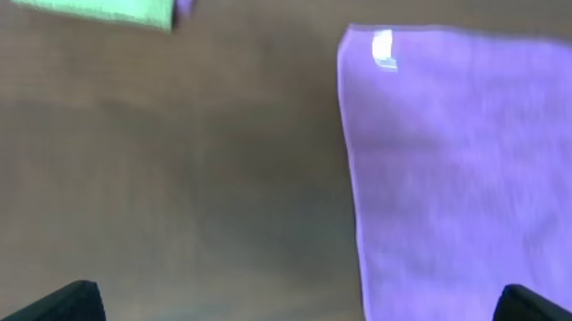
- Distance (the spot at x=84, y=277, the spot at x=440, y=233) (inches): 11.6
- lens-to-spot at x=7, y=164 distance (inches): 14.8
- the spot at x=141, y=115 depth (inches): 15.7
